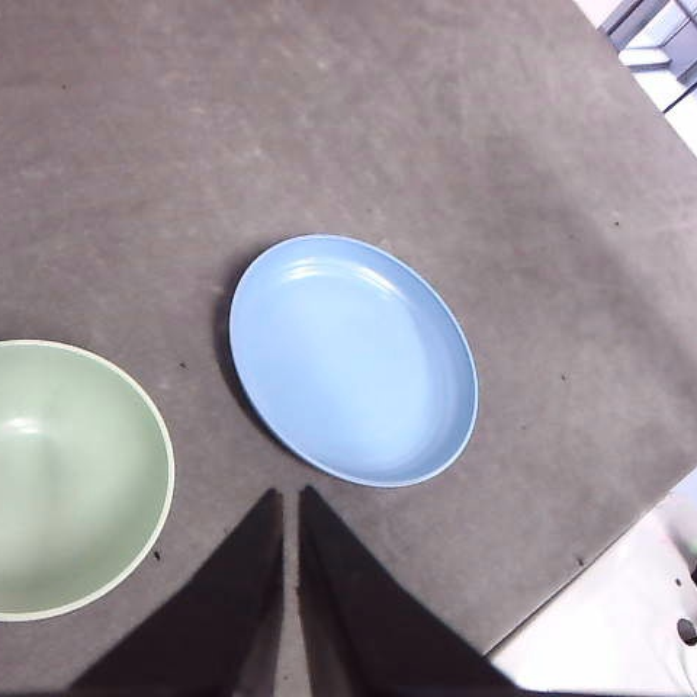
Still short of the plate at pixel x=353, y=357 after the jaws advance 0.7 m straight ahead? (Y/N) N
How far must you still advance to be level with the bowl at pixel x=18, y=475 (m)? 0.210
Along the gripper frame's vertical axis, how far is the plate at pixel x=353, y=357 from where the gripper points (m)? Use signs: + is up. -0.107
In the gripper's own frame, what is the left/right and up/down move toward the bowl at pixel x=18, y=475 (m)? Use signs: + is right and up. -0.151, -0.121
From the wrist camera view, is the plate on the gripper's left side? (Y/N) N
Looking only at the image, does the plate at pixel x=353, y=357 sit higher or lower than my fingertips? higher
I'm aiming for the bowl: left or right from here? left
